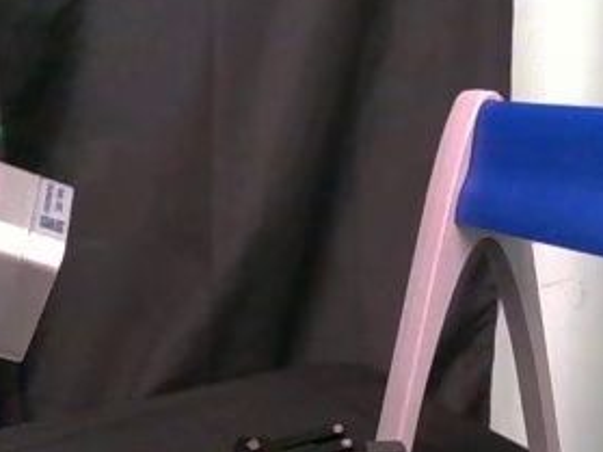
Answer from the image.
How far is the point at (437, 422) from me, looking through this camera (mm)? 694 mm
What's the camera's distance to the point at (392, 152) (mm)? 861 mm
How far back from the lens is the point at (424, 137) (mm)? 863 mm
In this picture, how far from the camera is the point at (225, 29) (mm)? 785 mm
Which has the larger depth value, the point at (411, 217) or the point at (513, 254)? the point at (411, 217)
